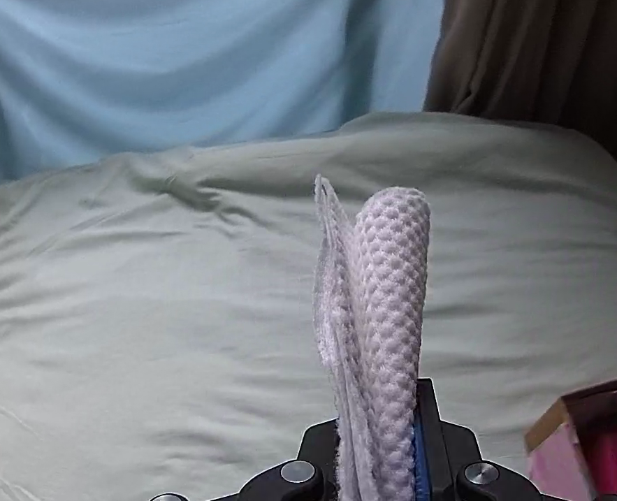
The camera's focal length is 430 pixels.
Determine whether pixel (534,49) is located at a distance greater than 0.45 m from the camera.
Yes.
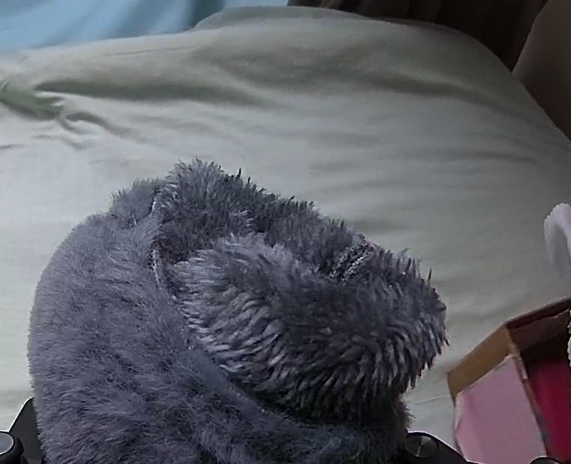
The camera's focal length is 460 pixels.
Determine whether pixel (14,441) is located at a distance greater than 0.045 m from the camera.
Yes.
